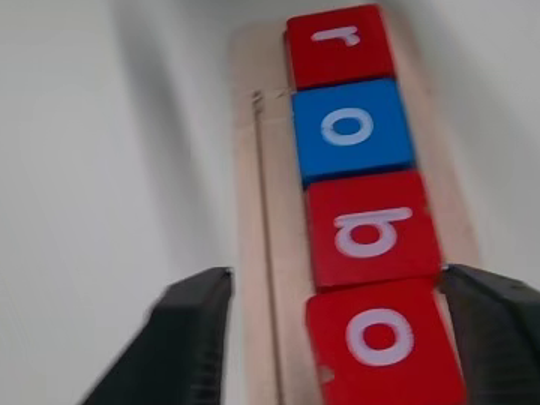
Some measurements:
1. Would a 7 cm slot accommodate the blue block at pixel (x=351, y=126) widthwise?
yes
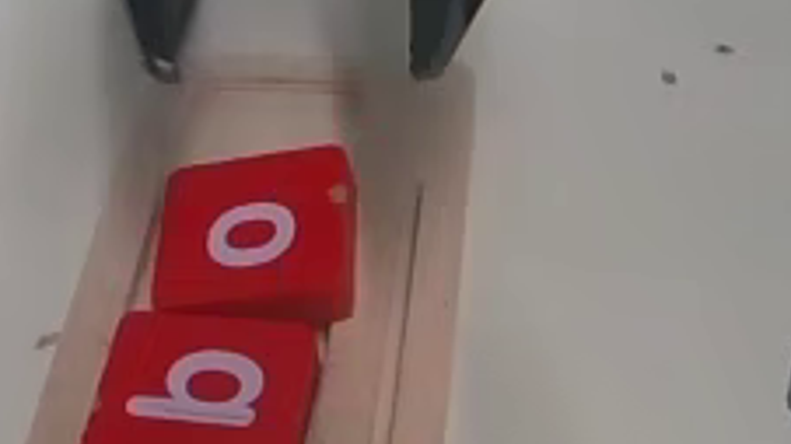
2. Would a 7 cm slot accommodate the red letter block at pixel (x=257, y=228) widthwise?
yes
